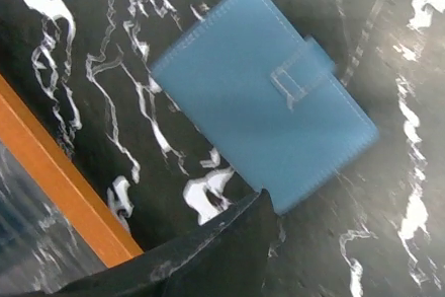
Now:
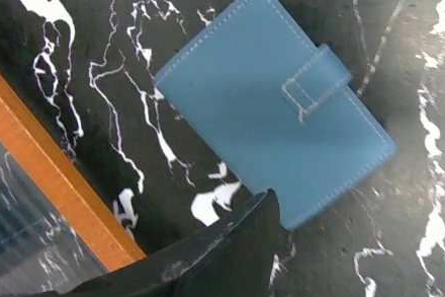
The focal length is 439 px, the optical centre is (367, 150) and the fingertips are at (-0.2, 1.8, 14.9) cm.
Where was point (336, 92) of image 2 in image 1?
[322, 81]
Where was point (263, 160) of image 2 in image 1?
[255, 149]
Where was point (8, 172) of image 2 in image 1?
[5, 167]
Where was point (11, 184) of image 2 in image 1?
[8, 180]
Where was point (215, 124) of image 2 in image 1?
[210, 114]
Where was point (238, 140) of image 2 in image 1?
[231, 130]
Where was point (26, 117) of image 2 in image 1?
[26, 114]
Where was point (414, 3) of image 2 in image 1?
[393, 1]
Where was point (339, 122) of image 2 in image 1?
[325, 110]
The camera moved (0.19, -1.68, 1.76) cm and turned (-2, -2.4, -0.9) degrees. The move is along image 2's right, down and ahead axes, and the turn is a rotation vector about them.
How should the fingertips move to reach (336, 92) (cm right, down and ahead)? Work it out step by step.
Same point in image 1: (322, 81)
Lens distortion: small
Corrected for the turn = (322, 81) rotated by (2, 2.4, 0.9) degrees = (342, 65)
Disparity in y = 65 - 92 = -27 px
Pixels from centre = 65 - 150 = -85 px
Depth = (focal length × move down - pixels from centre × move ahead) / disparity = (439 × (-1.68) - (-85) × 1.76) / (-27) = (-737.52 - (-149.6)) / (-27) = -587.92 / (-27) = 21.8 cm
Right of the camera = (x - centre x) × depth / focal length = (336 - 367) × 21.8 / 439 = -1.5 cm
Down from the camera = (y - centre y) × depth / focal length = (92 - 150) × 21.8 / 439 = -2.9 cm
From the fingertips = (right, down, depth) - fingertips = (-1.5, -2.9, 21.8) - (-0.2, 1.8, 14.9) = (-1.3, -4.7, 6.9) cm
Between the fingers? no
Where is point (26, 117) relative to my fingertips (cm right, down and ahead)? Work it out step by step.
Same point in image 1: (26, 114)
Lens distortion: small
Corrected for the turn = (26, 114) rotated by (2, 2.4, 0.9) degrees = (54, 95)
Disparity in x = 54 - 26 = 28 px
Pixels from centre = 54 - 367 = -313 px
Depth = (focal length × move right - pixels from centre × move ahead) / disparity = (439 × 0.19 - (-313) × 1.76) / 28 = (83.41 - (-550.88)) / 28 = 634.29 / 28 = 22.7 cm
Right of the camera ≈ -17.9 cm
Down from the camera ≈ -1.7 cm
From the fingertips = (right, down, depth) - fingertips = (-17.9, -1.7, 22.7) - (-0.2, 1.8, 14.9) = (-17.7, -3.5, 7.8) cm
Between the fingers? no
